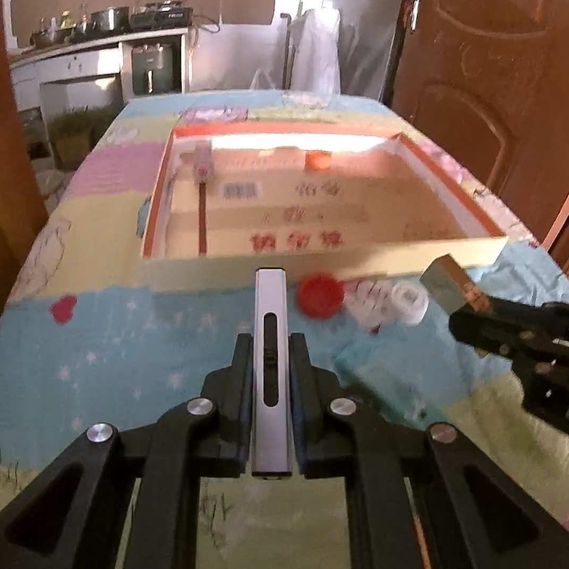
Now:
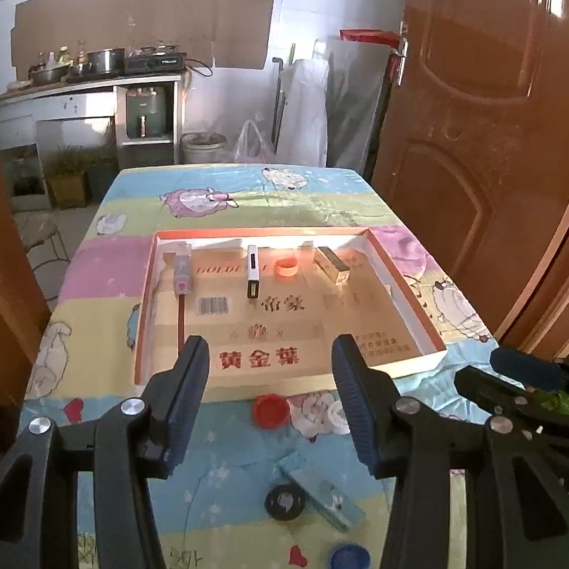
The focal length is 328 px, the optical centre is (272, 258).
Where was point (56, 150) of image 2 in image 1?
[61, 113]
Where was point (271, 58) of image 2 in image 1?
[279, 14]
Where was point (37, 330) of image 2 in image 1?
[32, 233]
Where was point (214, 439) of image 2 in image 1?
[250, 330]
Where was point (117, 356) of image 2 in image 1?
[123, 248]
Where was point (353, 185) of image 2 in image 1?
[376, 109]
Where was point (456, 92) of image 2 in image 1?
[473, 30]
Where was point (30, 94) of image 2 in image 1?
[33, 56]
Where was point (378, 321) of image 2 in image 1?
[426, 213]
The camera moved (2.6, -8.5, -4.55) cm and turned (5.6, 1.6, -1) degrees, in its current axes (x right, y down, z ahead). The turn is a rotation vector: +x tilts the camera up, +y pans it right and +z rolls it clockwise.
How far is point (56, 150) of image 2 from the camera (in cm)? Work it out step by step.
Match in image 1: (61, 113)
Lens distortion: too large to triangulate
Depth ≈ 157.8 cm
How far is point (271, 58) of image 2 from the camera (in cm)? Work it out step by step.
Match in image 1: (279, 14)
Lens distortion: too large to triangulate
Depth ≈ 185.3 cm
